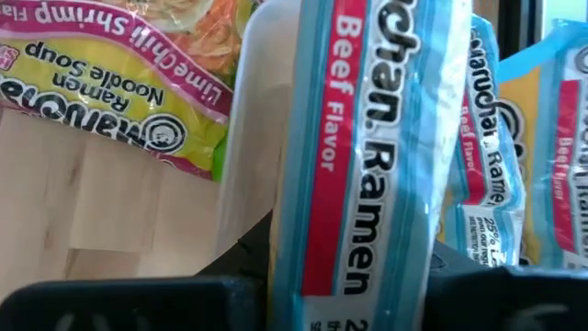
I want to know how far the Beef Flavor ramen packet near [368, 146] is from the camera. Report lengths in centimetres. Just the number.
5.2
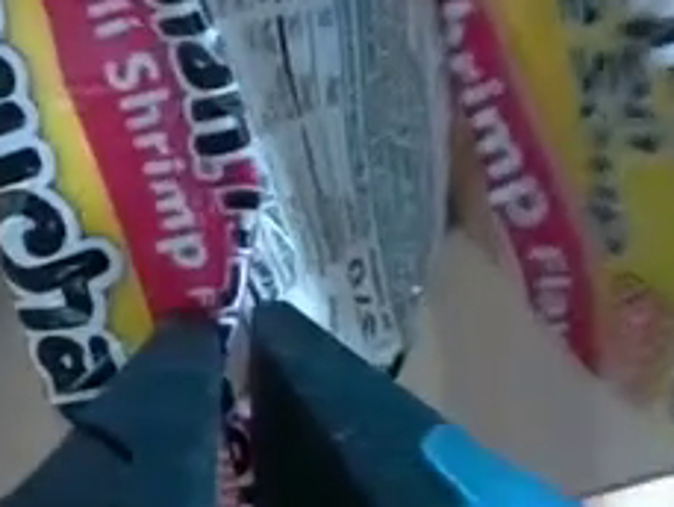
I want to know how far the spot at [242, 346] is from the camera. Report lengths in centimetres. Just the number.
9.9
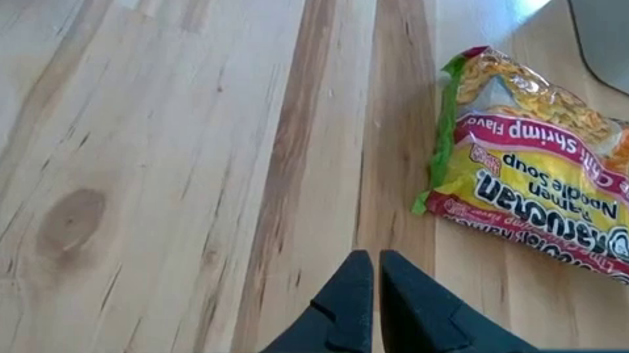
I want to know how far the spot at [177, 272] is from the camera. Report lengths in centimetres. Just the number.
16.1
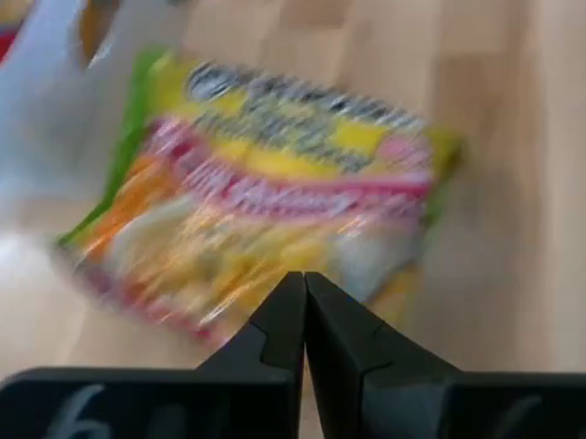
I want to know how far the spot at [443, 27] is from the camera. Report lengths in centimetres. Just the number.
19.6
